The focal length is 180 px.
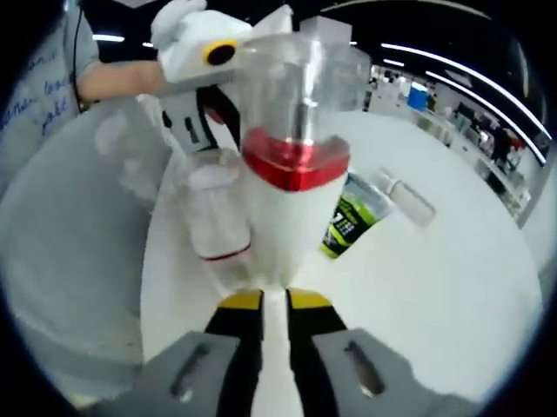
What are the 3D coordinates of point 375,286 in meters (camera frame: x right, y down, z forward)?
(0.098, 0.078, 0.151)

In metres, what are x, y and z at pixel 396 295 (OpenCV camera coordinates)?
(0.122, 0.090, 0.140)

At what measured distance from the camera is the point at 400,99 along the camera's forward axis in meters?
2.019

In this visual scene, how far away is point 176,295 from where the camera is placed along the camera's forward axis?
136mm

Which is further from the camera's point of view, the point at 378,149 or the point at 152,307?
the point at 378,149

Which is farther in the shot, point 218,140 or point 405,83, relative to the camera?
point 405,83

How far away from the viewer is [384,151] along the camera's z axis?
38.4 centimetres

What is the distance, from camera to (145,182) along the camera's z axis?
25.9 centimetres

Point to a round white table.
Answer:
(435, 287)

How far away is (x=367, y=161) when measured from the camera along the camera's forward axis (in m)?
0.335

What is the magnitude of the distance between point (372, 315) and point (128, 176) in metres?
0.377

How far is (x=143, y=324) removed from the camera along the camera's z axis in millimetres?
107

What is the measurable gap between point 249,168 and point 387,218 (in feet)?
0.737

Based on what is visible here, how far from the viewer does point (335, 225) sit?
20.3cm

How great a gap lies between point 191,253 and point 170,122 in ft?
0.422

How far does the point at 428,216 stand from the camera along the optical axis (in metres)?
0.200

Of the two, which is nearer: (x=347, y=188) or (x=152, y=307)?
(x=152, y=307)

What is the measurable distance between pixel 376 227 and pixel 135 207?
345 millimetres
